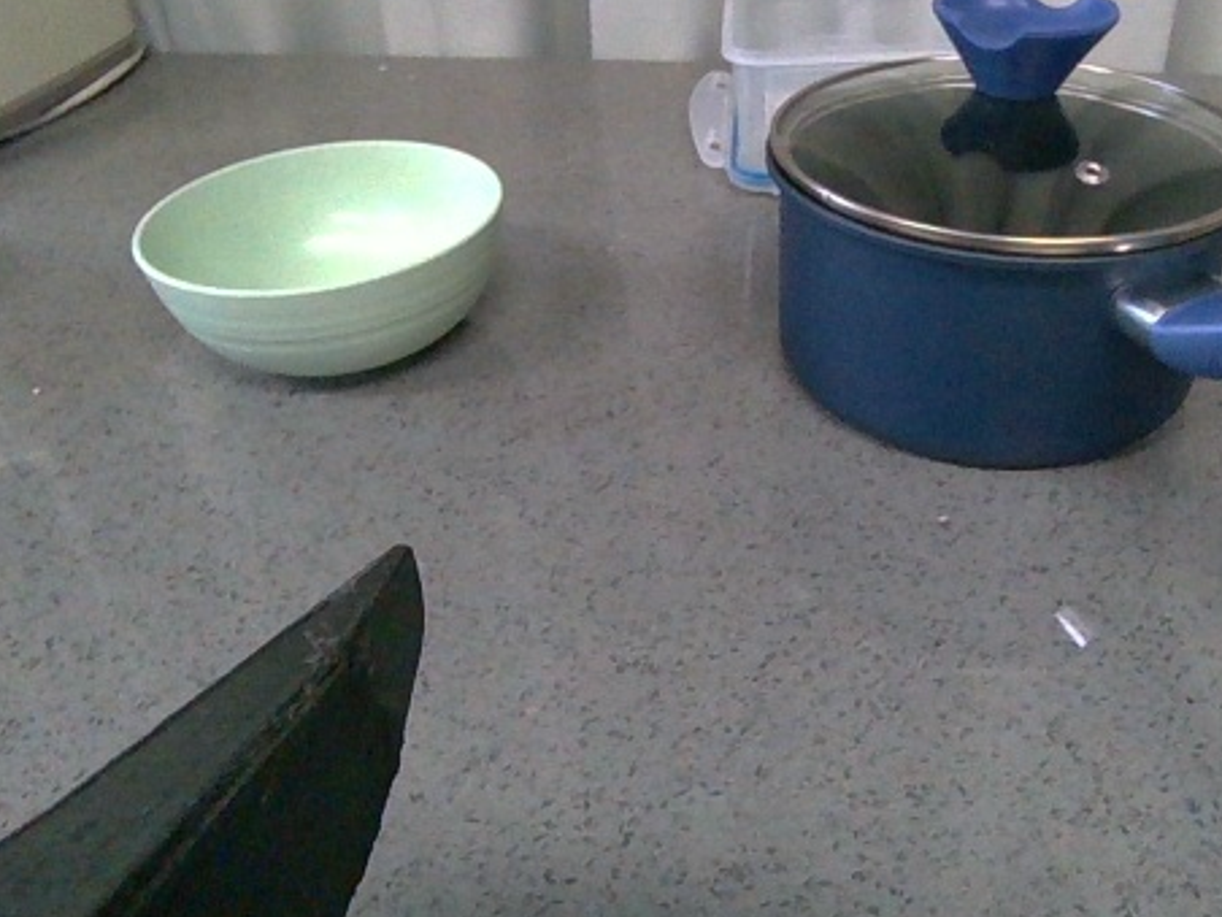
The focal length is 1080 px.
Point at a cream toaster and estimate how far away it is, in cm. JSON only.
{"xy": [14, 25], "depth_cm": 63.9}
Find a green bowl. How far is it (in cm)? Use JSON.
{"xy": [314, 261], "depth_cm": 47.4}
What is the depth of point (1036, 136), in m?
0.37
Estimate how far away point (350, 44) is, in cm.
78.4
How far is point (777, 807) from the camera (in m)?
0.26
